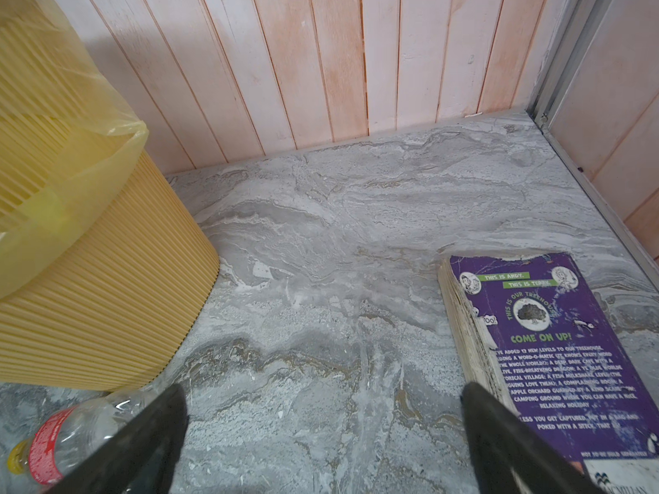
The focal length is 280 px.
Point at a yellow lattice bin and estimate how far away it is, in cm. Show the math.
Location: (82, 262)
Edges: (80, 41), (80, 387)
Span in the image = 387 − 41 = 346 px
Real span ≈ 27.5 cm
Distance from the camera = focal length × real span ÷ span in the image = 280 × 27.5 ÷ 346 = 22.3 cm
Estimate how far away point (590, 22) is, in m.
0.359
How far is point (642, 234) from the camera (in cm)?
34.5
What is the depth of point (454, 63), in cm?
42.7
